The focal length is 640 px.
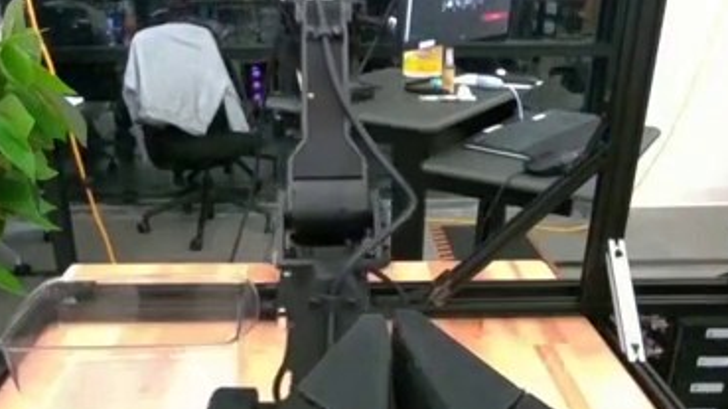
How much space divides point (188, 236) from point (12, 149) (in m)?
2.85

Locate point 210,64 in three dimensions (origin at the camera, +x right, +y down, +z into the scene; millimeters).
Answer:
(-715, -645, 2950)

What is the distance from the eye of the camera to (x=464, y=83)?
160.7 cm

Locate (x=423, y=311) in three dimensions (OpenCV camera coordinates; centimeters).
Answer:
(7.6, 14.0, 83.9)

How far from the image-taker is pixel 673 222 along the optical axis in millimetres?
3374

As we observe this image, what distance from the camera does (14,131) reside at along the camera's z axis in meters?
0.30

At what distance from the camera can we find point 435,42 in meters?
1.41

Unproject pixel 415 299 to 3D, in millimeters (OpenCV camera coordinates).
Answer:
(67, 126, 846)

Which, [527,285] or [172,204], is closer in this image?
[527,285]

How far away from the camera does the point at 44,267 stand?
275.7cm

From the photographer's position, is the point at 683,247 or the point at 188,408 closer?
the point at 188,408

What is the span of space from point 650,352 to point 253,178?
9.002 feet

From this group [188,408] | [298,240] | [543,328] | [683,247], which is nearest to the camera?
[298,240]

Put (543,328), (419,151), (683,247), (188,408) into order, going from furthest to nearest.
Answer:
1. (683,247)
2. (419,151)
3. (543,328)
4. (188,408)

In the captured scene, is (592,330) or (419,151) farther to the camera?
(419,151)

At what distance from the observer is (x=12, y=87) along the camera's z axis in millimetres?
317

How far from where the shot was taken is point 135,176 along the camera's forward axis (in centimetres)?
349.3

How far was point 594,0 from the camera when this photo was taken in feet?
11.86

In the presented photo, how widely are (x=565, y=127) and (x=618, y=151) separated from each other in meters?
0.78

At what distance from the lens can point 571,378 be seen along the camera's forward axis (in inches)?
28.35

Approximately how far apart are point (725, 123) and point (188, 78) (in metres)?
2.77

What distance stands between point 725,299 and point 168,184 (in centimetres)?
310.7

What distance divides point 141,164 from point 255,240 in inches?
36.82
